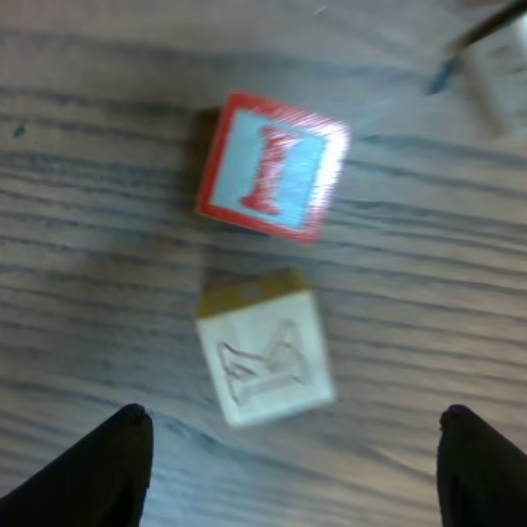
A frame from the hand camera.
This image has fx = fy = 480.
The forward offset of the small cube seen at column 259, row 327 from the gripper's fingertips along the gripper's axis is 1.1 in.
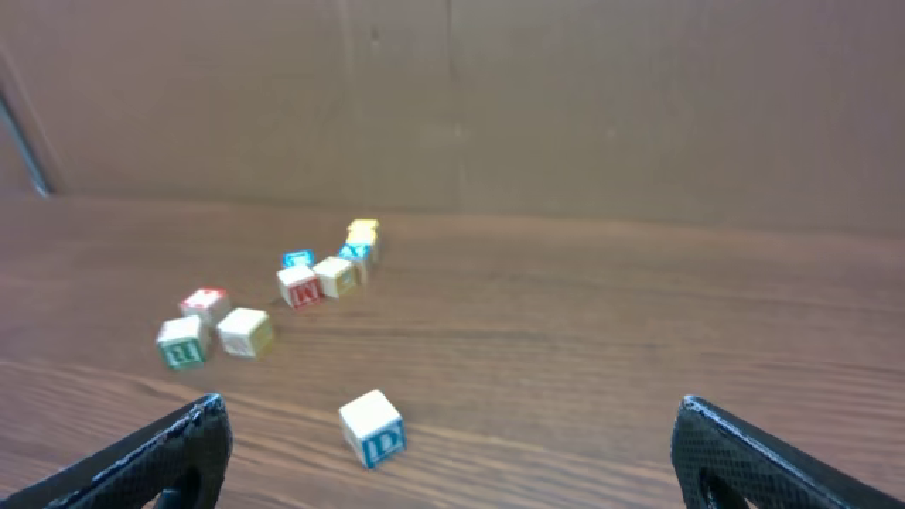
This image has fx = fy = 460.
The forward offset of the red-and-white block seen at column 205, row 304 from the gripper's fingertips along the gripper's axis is 11.4 in.
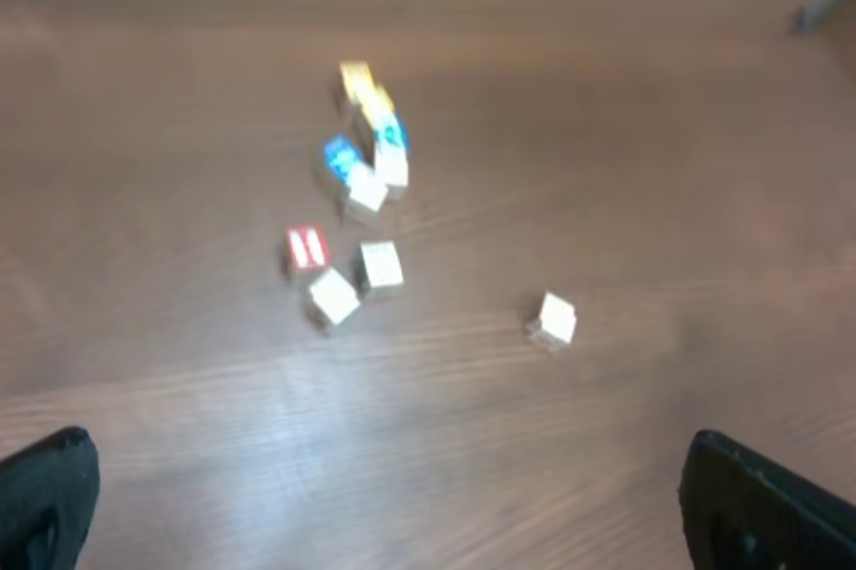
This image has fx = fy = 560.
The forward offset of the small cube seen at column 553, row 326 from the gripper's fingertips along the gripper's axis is 14.0 in.
